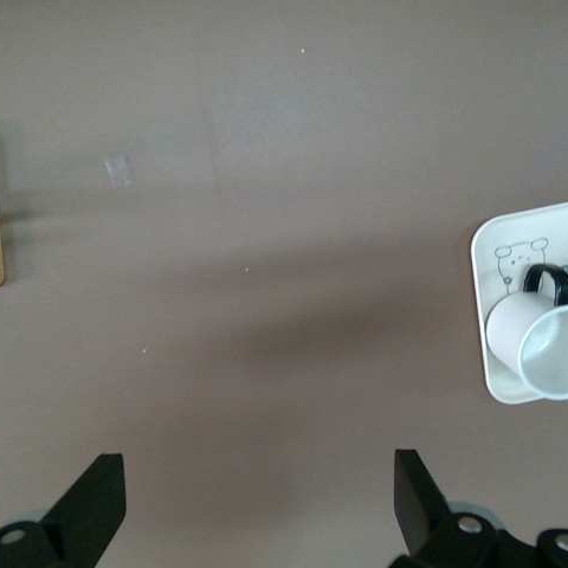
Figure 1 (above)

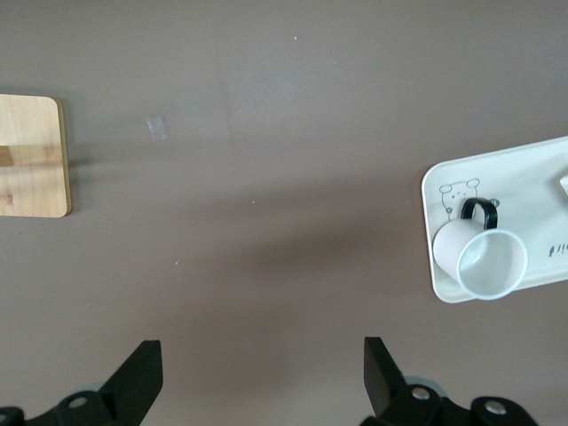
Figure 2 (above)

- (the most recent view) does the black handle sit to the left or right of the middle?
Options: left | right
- right
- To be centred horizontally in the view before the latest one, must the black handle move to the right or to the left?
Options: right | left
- left
